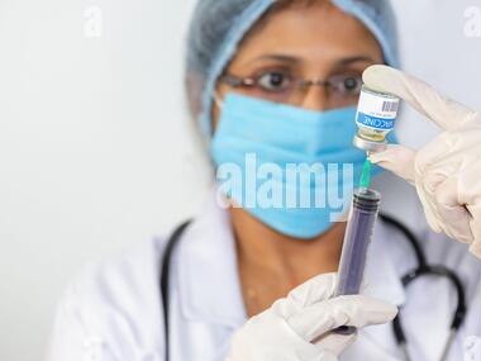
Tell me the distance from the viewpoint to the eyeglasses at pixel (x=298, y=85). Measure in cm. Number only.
87.0

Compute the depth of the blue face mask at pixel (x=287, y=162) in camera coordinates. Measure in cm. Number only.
86.7

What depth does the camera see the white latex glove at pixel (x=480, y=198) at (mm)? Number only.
743

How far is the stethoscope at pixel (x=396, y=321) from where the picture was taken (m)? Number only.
0.909

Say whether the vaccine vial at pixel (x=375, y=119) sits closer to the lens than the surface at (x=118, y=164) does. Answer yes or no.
yes

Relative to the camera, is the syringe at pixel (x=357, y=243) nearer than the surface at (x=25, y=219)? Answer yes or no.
yes

